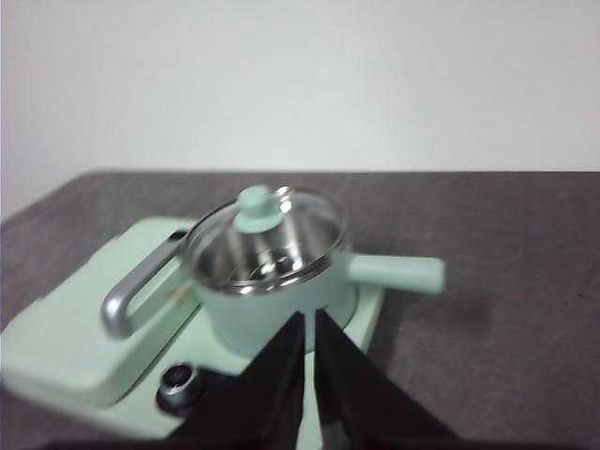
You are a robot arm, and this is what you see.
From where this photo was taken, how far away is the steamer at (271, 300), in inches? ~13.5 in
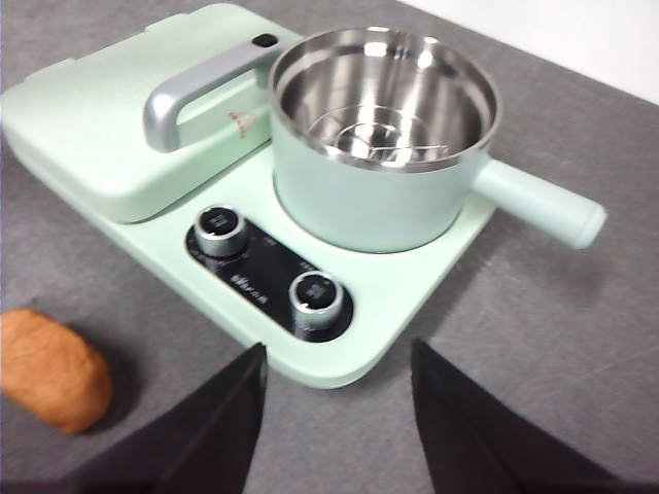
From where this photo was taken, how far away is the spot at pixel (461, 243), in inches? ~13.7 in
